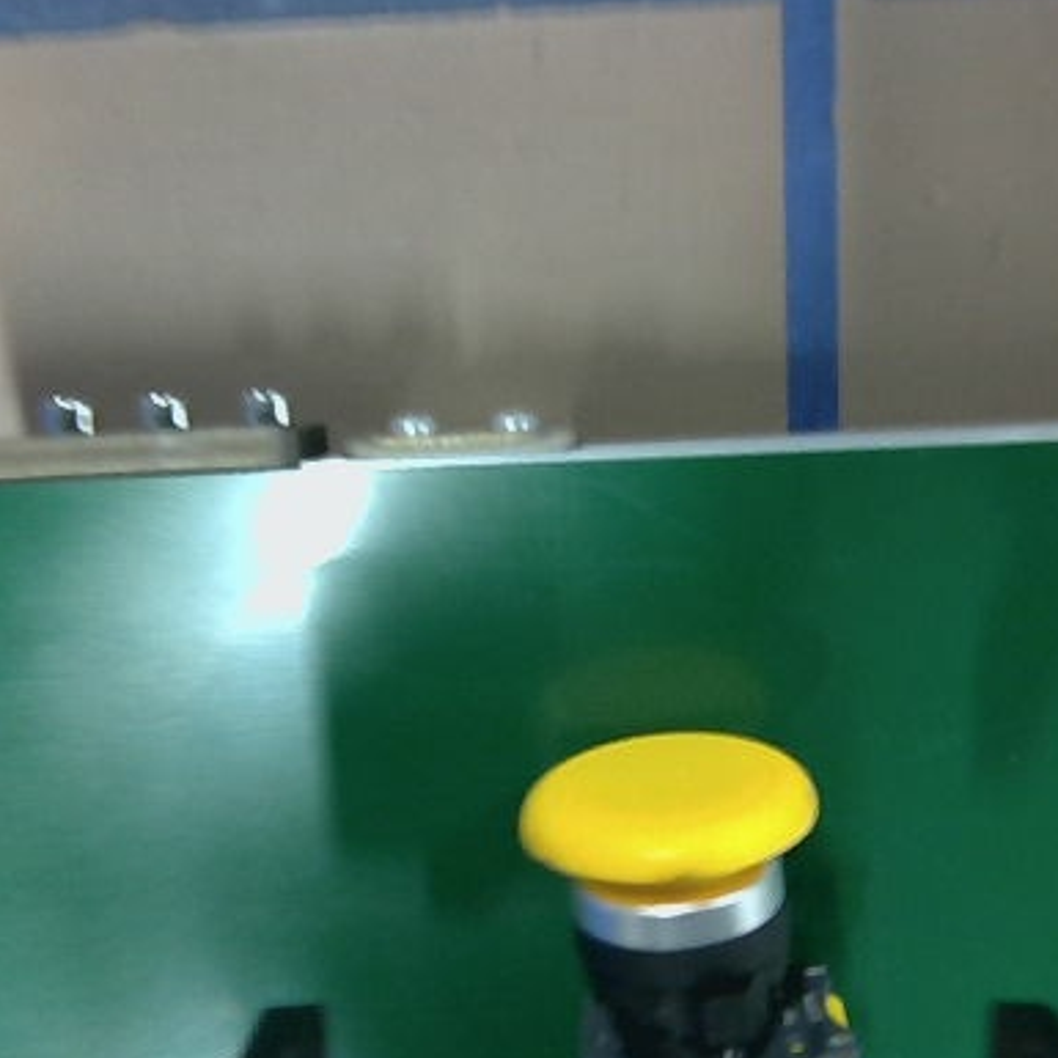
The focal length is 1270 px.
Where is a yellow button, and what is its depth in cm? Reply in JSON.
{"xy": [666, 817], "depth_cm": 17.2}
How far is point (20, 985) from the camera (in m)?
0.195
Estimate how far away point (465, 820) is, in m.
0.191
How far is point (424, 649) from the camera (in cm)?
18.6
